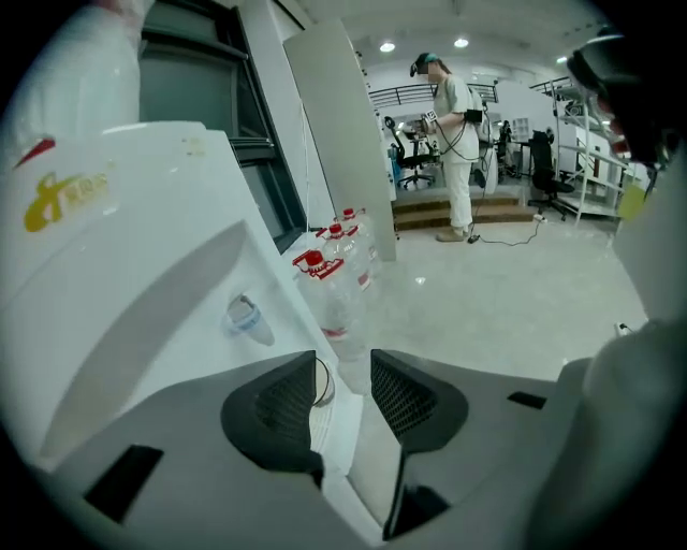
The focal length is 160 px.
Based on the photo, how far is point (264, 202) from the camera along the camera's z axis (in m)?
1.275

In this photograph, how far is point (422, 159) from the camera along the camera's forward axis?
2.133 metres

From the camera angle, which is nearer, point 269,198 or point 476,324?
point 476,324

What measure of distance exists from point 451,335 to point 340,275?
24.70 inches

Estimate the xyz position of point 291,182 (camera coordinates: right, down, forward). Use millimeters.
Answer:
(-394, -715, 1131)

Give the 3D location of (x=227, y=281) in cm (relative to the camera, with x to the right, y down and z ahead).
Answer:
(-11.8, 0.8, 14.6)

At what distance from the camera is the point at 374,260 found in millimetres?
1180

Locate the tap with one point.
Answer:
[245,318]

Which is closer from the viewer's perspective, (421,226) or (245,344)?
(245,344)

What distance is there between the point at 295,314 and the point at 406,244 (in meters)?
1.518

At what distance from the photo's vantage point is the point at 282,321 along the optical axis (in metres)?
0.240

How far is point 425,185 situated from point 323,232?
248.6cm

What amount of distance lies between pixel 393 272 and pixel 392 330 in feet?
1.745

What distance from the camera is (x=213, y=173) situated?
0.110m

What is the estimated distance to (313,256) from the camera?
606 mm

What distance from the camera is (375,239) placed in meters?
1.278

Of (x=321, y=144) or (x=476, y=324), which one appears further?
(x=321, y=144)

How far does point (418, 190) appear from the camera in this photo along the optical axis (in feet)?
7.356
